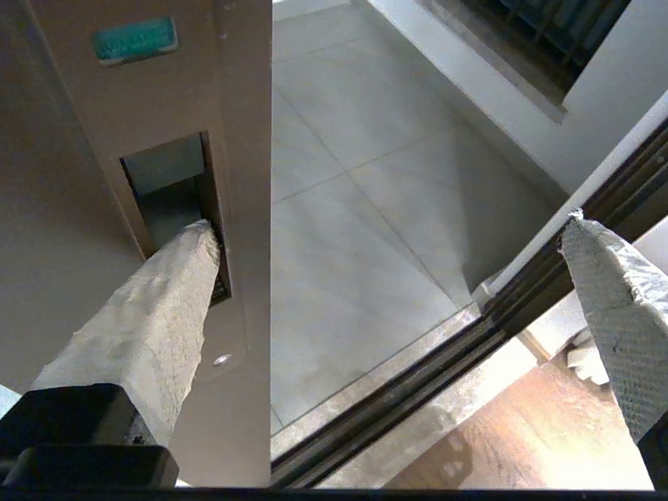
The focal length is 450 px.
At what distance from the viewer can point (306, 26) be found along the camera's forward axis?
6.402 feet

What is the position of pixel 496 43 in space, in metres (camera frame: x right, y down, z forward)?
(0.587, -0.747, 1.613)

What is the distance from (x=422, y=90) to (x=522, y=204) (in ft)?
2.067

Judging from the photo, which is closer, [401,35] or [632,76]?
[632,76]

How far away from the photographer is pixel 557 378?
1.226 m

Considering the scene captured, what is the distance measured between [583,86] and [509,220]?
0.477 meters

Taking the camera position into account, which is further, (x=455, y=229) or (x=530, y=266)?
(x=455, y=229)

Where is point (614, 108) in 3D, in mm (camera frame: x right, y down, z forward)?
(844, -426, 1323)

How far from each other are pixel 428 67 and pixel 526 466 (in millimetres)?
1560

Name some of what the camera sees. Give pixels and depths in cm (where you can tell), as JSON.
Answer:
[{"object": "door", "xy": [45, 175]}, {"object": "floor track", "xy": [392, 390], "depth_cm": 119.3}]

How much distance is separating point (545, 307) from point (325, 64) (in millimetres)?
1303

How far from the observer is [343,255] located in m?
1.406

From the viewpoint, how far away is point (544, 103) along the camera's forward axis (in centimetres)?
150.5

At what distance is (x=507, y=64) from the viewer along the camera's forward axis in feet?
5.157

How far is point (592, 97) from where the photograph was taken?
4.472 ft

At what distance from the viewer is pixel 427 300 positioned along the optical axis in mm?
1365

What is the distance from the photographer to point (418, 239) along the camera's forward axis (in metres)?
1.476
